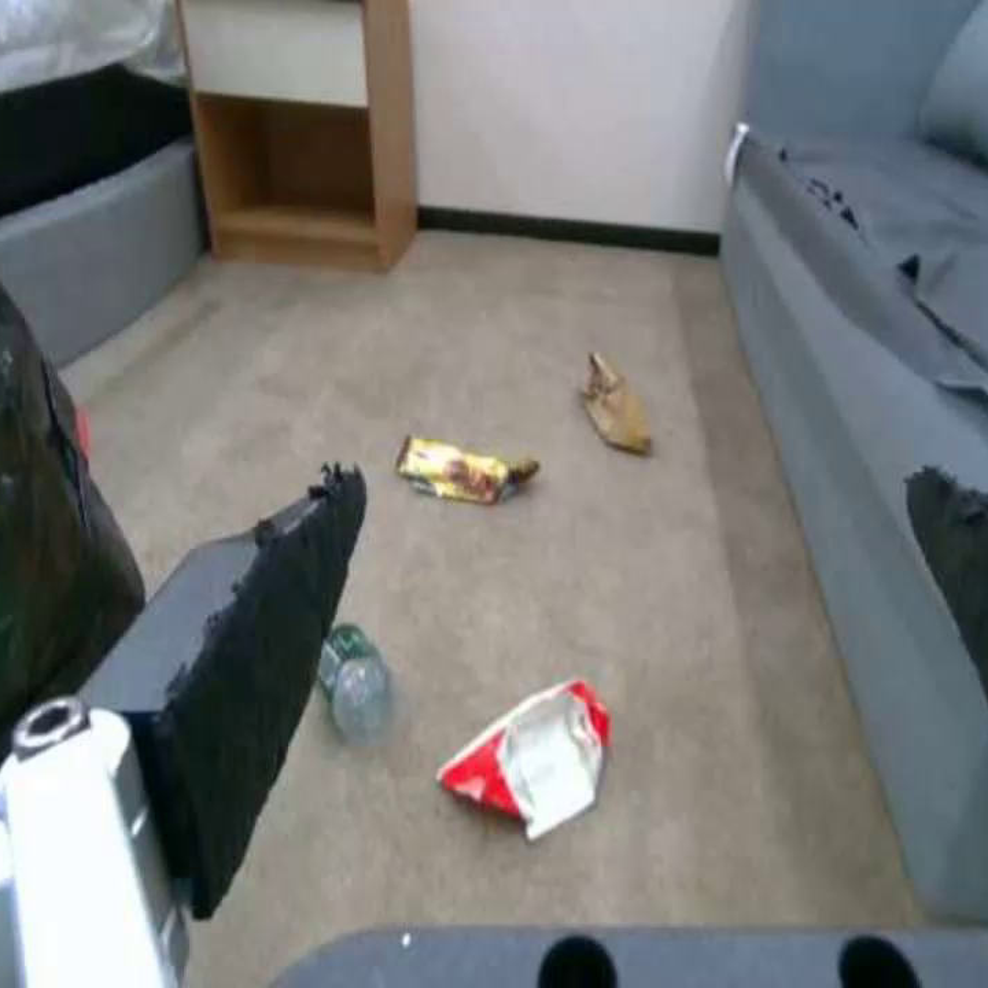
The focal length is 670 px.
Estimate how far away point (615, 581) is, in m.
0.836
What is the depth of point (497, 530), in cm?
89.1
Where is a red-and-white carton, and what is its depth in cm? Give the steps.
Pixel: (531, 766)
Edge pixels: (485, 804), (610, 715)
Size in pixels = √((610 - 485)² + (804 - 715)²) = 153 px
Physical size ≈ 13.8 cm
Distance = focal length × physical size / size in pixels = 670 × 13.8 / 153 = 60.4 cm
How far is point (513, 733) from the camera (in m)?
0.581
